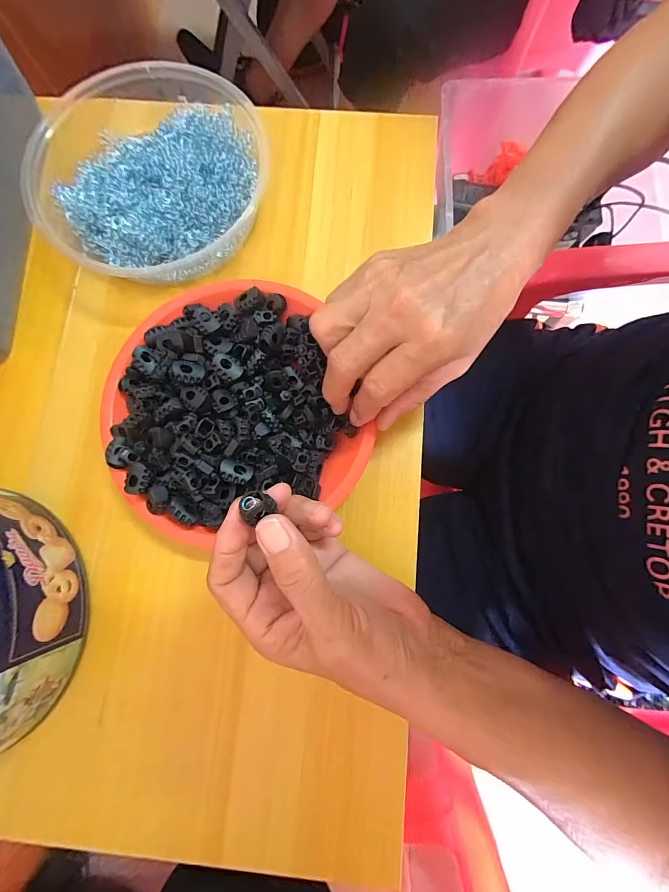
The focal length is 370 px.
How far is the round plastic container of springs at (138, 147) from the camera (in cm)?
29.5
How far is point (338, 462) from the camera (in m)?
0.248
